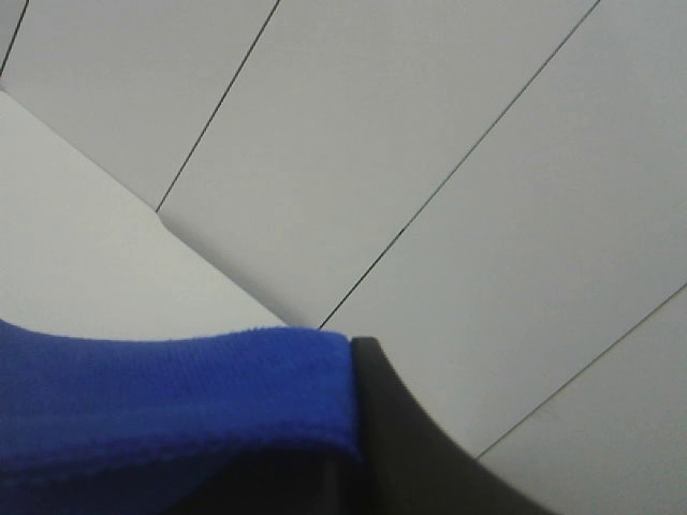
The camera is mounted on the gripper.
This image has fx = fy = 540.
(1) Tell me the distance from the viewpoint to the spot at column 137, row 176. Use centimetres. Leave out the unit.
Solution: 76.6
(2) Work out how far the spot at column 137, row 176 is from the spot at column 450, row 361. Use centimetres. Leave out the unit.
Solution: 50.3
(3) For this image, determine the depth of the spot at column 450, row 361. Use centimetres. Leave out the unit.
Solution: 71.4
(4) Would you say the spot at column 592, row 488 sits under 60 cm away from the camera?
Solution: No.
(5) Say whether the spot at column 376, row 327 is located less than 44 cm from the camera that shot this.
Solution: No.
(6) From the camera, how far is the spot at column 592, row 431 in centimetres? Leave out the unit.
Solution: 69.8
